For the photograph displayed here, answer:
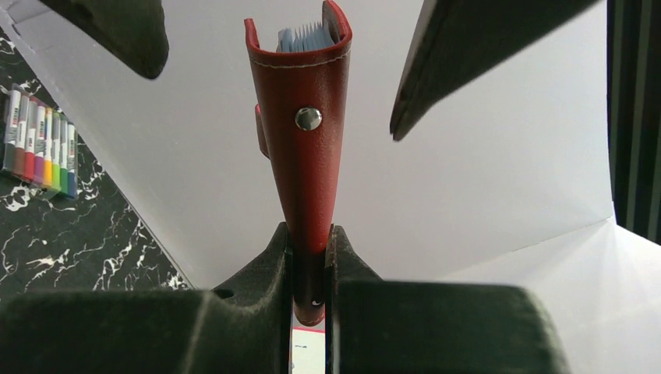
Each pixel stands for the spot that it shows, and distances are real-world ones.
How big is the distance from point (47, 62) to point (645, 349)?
1.116 metres

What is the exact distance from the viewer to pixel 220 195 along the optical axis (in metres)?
0.668

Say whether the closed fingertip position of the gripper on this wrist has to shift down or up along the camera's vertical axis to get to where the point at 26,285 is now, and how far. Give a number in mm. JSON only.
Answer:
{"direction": "down", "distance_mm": 95}

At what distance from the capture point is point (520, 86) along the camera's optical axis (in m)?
0.633

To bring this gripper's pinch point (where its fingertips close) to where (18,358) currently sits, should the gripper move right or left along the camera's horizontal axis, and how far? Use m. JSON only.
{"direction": "left", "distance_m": 0.019}

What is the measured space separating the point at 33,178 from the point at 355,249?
1.861 ft

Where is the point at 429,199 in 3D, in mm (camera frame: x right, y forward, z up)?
(209, 722, -20)

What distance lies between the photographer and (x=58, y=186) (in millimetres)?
473

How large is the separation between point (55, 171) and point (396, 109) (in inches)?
22.15

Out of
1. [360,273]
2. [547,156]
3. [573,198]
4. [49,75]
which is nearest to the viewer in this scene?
[360,273]

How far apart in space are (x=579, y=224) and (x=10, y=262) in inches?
41.91

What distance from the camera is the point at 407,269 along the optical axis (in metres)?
0.803

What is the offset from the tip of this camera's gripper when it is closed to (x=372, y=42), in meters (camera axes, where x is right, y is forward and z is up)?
(0.078, 0.413, 0.265)

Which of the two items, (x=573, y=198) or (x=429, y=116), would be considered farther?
(x=573, y=198)

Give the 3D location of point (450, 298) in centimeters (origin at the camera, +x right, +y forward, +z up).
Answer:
(1.2, 3.2, -1.0)

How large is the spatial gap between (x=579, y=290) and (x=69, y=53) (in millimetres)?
1049

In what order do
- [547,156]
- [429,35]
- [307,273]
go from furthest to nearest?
[547,156] → [307,273] → [429,35]

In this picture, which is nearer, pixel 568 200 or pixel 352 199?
pixel 352 199

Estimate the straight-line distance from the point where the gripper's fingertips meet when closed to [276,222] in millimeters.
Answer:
570

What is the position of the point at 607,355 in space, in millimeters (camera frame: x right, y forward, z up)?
(490, 592, -293)

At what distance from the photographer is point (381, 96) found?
1.986 ft

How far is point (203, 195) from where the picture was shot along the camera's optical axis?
0.664m

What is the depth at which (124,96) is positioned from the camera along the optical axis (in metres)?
0.571

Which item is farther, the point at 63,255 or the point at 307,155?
the point at 63,255

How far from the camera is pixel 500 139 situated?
679 millimetres

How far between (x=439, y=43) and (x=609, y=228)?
0.989m

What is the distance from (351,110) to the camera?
61.1 cm
